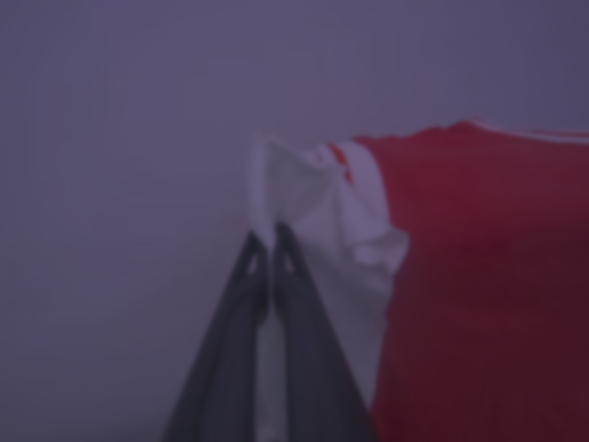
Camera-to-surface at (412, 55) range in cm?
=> 37.8 cm.
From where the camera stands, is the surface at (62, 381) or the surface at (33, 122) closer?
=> The surface at (33, 122).
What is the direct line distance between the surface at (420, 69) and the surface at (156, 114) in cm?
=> 33.6 cm.
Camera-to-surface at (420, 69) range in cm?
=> 38.6 cm.
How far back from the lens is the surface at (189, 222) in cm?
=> 38.1 cm.
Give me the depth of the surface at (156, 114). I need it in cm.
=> 33.1 cm.
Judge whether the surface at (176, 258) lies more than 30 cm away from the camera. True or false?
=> True.
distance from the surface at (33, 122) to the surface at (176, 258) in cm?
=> 22.0 cm.
